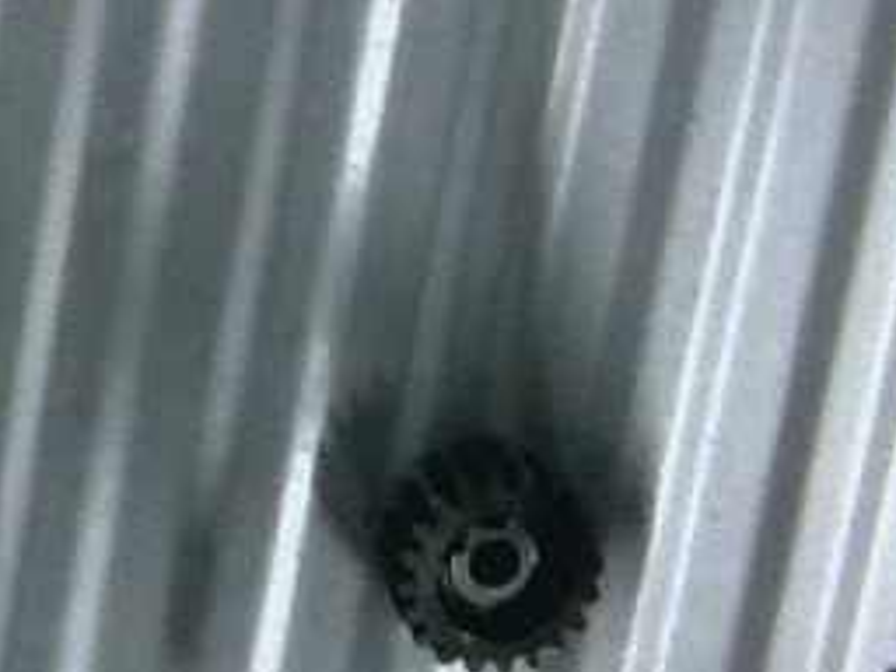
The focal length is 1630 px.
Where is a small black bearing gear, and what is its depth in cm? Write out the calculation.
Pixel: (488, 540)
Edge pixels: (406, 478), (562, 634)
Apparent size = sqrt((562 - 406)^2 + (634 - 478)^2) = 221 px
Actual size ≈ 2.2 cm
Depth = focal length * actual size / apparent size = 1630 * 2.2 / 221 = 16.2 cm
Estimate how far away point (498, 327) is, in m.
0.170
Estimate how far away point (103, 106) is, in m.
0.166
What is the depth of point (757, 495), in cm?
17.4
